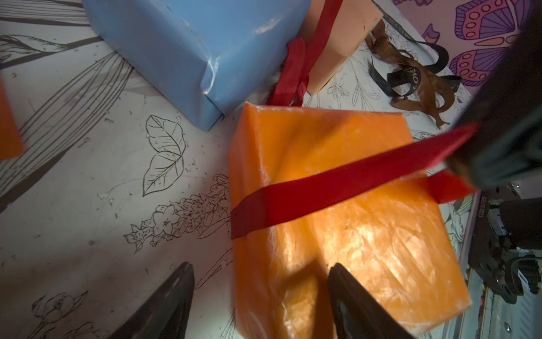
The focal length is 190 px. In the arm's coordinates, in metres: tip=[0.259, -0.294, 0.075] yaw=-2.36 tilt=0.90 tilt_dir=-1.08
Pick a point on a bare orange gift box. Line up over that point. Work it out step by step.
Bare orange gift box: pixel (382, 233)
Where the gripper would land: (261, 274)
Error right in the picture ~ 0.071 m
Error up in the picture ~ 0.018 m
Picture right, in the arm's axes = (cos(yaw), sin(yaw)) = (cos(-2.36), sin(-2.36)) = (-0.710, -0.704)
Picture up, in the arm's axes = (-sin(yaw), cos(yaw)) = (0.704, -0.710)
Move = error right * picture right + error up * picture up = 0.071 * (-0.710, -0.704) + 0.018 * (0.704, -0.710) = (-0.038, -0.063) m
Target = tip + move = (0.259, -0.294) + (-0.038, -0.063) = (0.221, -0.357) m
Distance to move = sqrt((-0.038)**2 + (-0.063)**2) = 0.074 m
Lined up to begin with (within 0.02 m)? 0.074 >= 0.02, so no
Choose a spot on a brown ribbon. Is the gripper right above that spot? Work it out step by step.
Brown ribbon: pixel (432, 84)
Where the gripper would land: (261, 274)
Error right in the picture ~ 0.338 m
Error up in the picture ~ 0.262 m
Picture right, in the arm's axes = (cos(yaw), sin(yaw)) = (cos(-2.36), sin(-2.36)) = (-0.710, -0.704)
Picture up, in the arm's axes = (-sin(yaw), cos(yaw)) = (0.704, -0.710)
Move = error right * picture right + error up * picture up = 0.338 * (-0.710, -0.704) + 0.262 * (0.704, -0.710) = (-0.056, -0.424) m
Target = tip + move = (0.259, -0.294) + (-0.056, -0.424) = (0.203, -0.718) m
Distance to move = sqrt((-0.056)**2 + (-0.424)**2) = 0.428 m
Lined up (within 0.02 m)? 0.428 >= 0.02, so no
